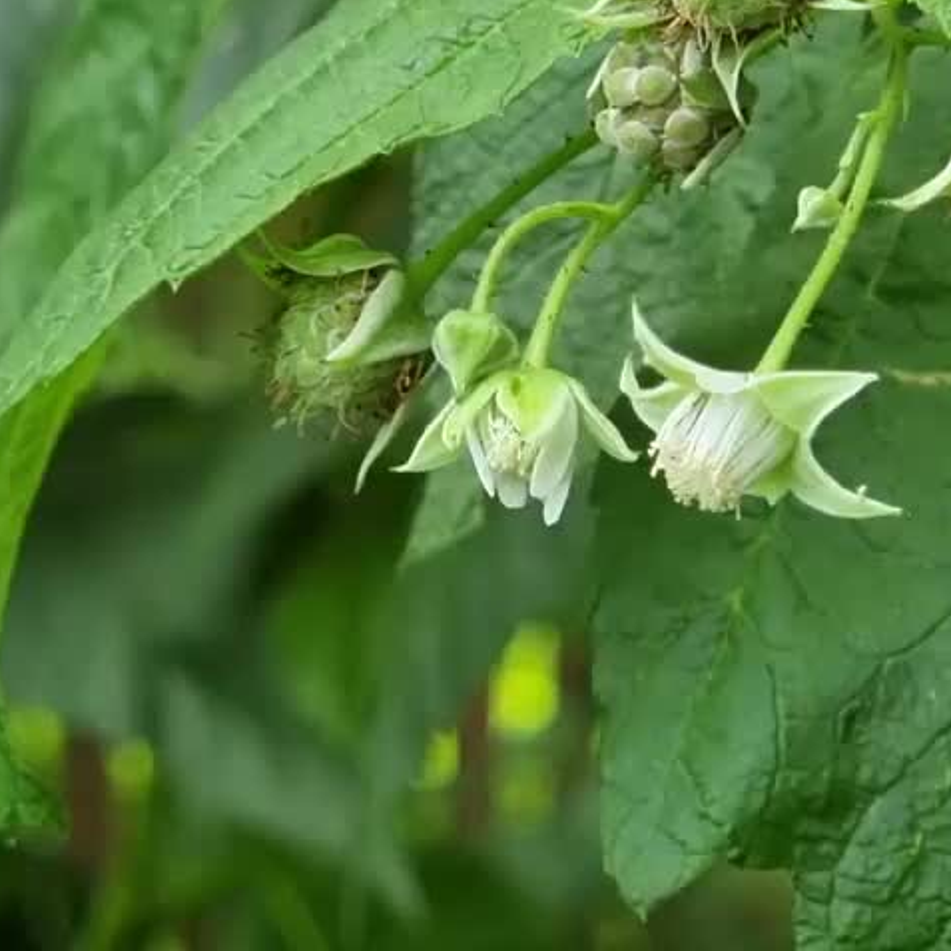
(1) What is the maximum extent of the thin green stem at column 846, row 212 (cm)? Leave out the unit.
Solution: 2.2
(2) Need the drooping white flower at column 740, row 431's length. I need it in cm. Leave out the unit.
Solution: 2.0
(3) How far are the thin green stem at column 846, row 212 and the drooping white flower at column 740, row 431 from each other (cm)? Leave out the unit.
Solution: 1.5
